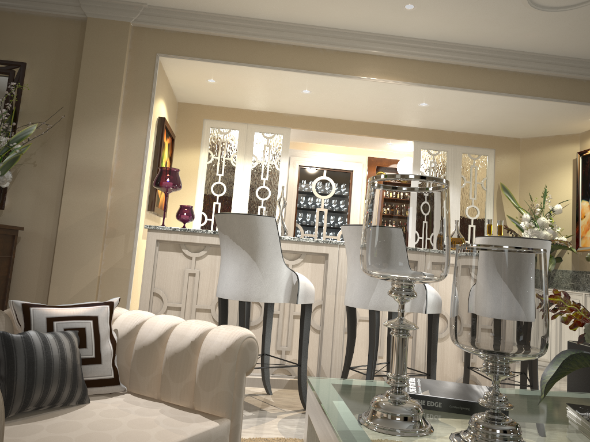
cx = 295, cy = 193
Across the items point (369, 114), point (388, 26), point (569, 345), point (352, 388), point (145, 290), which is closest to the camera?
point (145, 290)

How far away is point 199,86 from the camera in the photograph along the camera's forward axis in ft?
13.6

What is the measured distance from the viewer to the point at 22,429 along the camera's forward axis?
3.39 ft

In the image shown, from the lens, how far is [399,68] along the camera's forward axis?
371cm

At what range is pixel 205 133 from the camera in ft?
15.1

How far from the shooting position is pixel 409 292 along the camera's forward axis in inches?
55.9

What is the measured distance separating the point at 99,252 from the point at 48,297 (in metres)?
0.41

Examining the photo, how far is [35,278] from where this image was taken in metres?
3.28

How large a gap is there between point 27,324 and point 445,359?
8.16 feet

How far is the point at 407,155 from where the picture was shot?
6.38 meters

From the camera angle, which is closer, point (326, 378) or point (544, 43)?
point (544, 43)

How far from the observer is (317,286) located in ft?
10.0

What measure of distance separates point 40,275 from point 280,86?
2.16 m

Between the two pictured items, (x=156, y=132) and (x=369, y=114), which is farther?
(x=369, y=114)

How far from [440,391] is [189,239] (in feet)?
5.73

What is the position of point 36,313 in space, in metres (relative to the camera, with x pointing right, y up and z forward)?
(-0.66, -0.31, 1.30)

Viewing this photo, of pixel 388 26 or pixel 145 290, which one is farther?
pixel 388 26

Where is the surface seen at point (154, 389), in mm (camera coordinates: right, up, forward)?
(-376, -525, 1366)

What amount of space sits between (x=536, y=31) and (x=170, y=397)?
10.8 ft

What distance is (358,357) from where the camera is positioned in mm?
3026

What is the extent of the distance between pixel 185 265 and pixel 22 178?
131 cm

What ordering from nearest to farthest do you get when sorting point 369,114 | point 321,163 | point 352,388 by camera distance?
1. point 369,114
2. point 321,163
3. point 352,388

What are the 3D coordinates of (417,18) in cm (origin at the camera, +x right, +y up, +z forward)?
(81, 116, 337)
